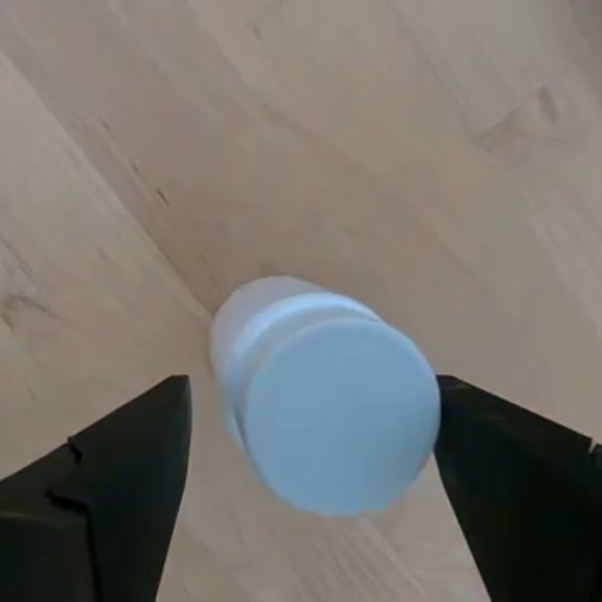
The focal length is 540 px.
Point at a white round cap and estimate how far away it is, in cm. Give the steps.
Position in the image: (340, 408)
Opposite edges: (245, 450), (437, 386)
Apparent size = √((437 − 245)² + (450 − 386)²) = 202 px
Physical size ≈ 3.4 cm
Distance = focal length × physical size / apparent size = 540 × 3.4 / 202 = 9.1 cm
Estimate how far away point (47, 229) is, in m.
0.149
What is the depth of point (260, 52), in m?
0.151
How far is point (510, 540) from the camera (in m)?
0.077
